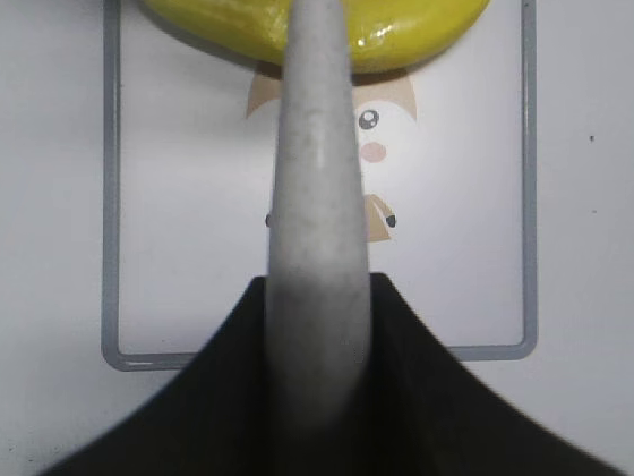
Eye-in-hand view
[request] depth from camera for the spot at pixel <549, 137>
[reply] About 286 mm.
[request] How far apart, point to point, are the spot at pixel <212, 184> and the spot at pixel <589, 399>?
[reply] About 225 mm.
[request] Where along the depth axis is the spot at pixel <600, 1>, counting from the camera?
[reply] About 281 mm.
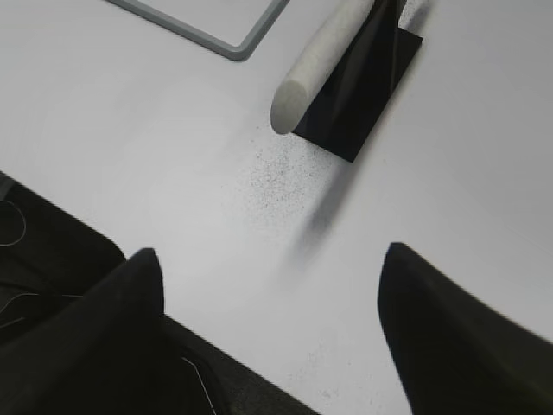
[request] depth from camera for the spot at pixel <225, 346>
[reply] About 310 mm.
[request] How far apart, point to point, are the spot at pixel <225, 346> and the spot at pixel <290, 303>?
[reply] About 57 mm.
[request] Where along the depth axis is the spot at pixel <505, 353>, counting from the camera?
[reply] About 70 mm.
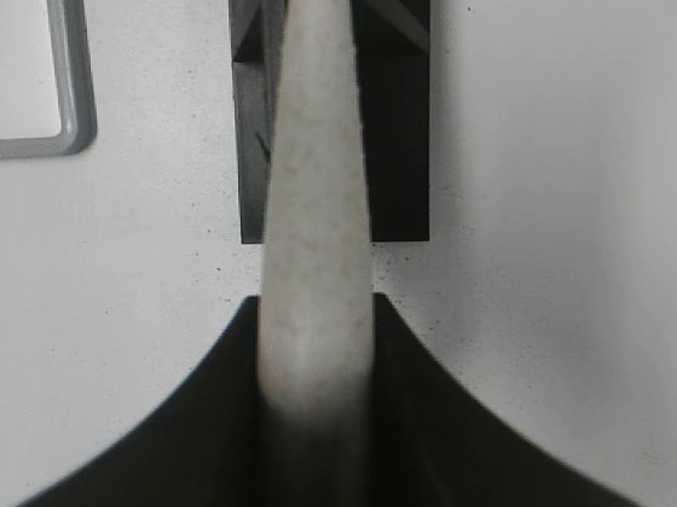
[request] depth from camera for the spot at pixel <187, 273>
[reply] About 257 mm.
[request] How far apart, point to point, are the spot at pixel <73, 274> and the spot at pixel <46, 215>?
[reply] About 28 mm.
[request] Where along the depth axis is the spot at pixel <40, 477>, counting from the camera?
[reply] About 280 mm.
